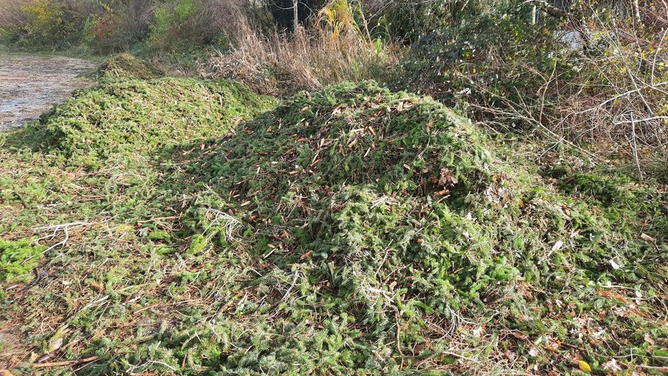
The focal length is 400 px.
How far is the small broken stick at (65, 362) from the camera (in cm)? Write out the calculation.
Endpoints: (32, 367), (98, 359)
Physical size: about 32.7 cm
Apparent size = sqrt((98 - 32)^2 + (367 - 359)^2) = 66 px
Depth = focal length * physical size / apparent size = 400 * 32.7 / 66 = 198.2 cm
